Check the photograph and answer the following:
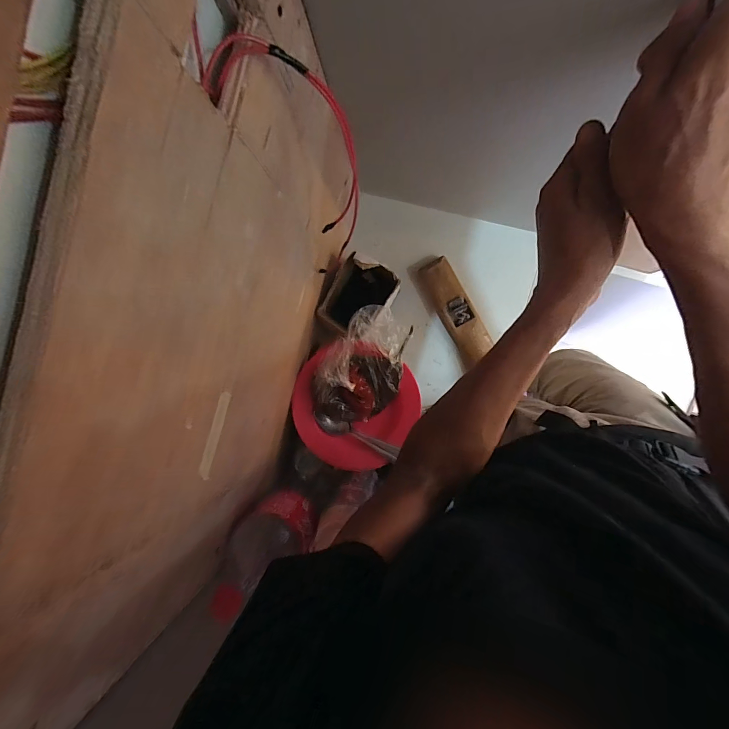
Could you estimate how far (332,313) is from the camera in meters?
0.67

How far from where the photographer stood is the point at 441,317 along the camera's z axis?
0.64 meters

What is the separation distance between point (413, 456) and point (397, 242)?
0.44 m

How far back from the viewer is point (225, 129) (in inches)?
10.23

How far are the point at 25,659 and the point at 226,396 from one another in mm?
226

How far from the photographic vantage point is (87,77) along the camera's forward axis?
16.8cm

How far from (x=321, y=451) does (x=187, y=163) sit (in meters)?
0.46

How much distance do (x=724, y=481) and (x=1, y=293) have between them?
0.44m

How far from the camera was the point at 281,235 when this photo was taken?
39.7 centimetres

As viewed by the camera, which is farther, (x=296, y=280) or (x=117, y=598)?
(x=296, y=280)

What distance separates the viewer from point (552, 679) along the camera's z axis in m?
0.22

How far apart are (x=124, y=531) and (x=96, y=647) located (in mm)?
99

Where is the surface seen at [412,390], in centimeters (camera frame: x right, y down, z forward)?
(7.9, 4.2, 57.6)

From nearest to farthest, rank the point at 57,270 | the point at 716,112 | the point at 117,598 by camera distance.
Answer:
1. the point at 57,270
2. the point at 716,112
3. the point at 117,598

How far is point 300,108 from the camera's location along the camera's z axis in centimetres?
35.7

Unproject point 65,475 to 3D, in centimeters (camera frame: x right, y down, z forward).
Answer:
(-18.3, 6.8, 21.3)

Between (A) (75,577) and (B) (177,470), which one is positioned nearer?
(A) (75,577)

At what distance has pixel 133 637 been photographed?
0.33 meters

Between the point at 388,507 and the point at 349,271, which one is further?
the point at 349,271

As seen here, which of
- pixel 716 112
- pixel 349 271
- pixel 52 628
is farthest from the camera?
pixel 349 271

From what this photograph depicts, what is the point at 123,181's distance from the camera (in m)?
0.19

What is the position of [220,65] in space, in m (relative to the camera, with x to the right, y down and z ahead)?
(-0.110, -0.229, 0.265)

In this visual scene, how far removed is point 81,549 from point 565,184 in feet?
1.52
